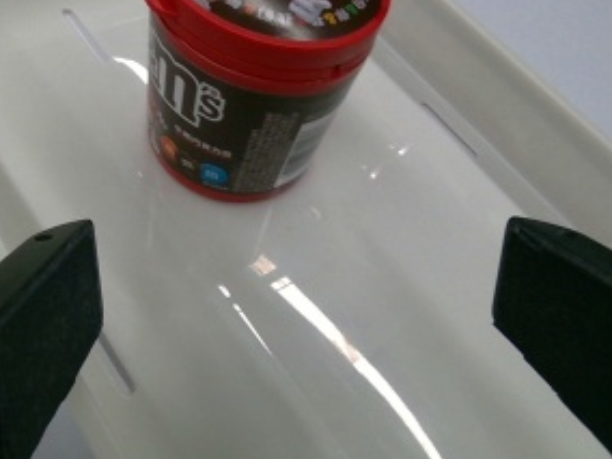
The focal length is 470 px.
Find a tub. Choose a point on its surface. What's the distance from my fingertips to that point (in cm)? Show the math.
Where the fingertips would meet: pixel (292, 233), depth ≈ 11.2 cm
Tub: pixel (263, 67), depth ≈ 11.6 cm
Forward = object depth − fingertip depth = 11.6 − 11.2 = 0.4 cm
Right of the fingertips ≈ -0.7 cm
Down from the fingertips ≈ -4.1 cm
Straight-line distance = √(forward² + right² + down²) = √(0.4² + (-0.7)² + (-4.1)²) = 4.2 cm
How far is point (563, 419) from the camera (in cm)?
16.6
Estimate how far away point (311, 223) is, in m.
0.180
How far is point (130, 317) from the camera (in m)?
0.147
